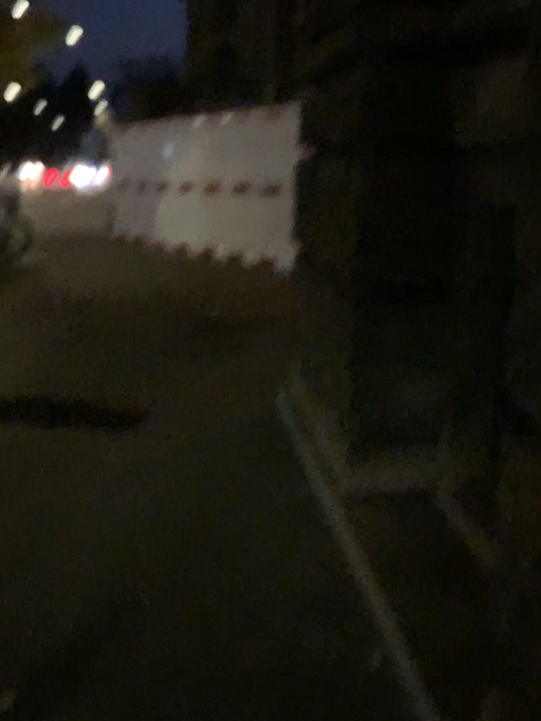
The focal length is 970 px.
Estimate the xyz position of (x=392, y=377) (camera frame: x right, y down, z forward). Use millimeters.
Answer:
(460, 64, 3710)

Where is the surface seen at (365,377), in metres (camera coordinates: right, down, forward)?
(0.36, 0.06, 3.73)

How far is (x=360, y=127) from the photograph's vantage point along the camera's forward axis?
356cm

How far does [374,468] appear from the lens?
3.88 m

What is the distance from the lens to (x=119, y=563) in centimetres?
335

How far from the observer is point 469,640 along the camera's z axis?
8.66ft

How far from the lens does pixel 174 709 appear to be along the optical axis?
8.09 ft

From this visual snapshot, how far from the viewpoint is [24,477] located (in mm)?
4276

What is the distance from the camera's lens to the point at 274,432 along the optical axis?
4894mm

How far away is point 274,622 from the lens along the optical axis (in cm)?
293

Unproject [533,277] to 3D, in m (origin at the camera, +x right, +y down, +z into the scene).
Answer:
(0.48, -0.15, 1.81)

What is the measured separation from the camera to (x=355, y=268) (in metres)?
3.65
